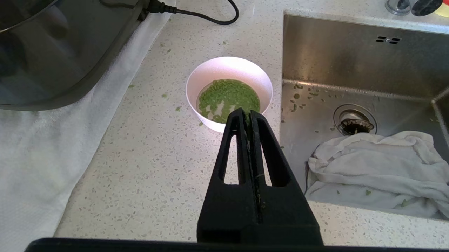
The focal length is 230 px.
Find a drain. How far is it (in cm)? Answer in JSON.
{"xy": [354, 121], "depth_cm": 60.3}
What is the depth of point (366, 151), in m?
0.545
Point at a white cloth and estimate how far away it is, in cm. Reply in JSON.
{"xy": [376, 172], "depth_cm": 52.7}
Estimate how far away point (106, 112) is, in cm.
34.5
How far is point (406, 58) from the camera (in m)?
0.542
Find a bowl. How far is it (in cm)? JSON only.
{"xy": [223, 67], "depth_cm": 33.6}
